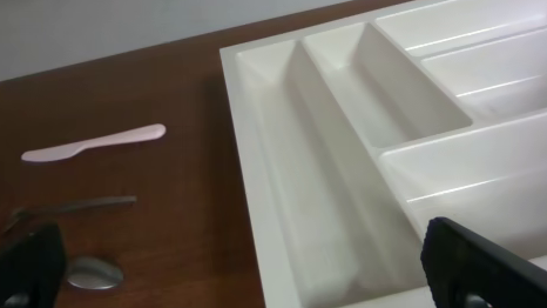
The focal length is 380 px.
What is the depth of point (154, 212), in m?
0.328
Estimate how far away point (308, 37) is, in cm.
42.9
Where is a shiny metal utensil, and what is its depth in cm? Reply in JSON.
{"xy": [95, 274], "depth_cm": 28.0}
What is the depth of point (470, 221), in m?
0.262
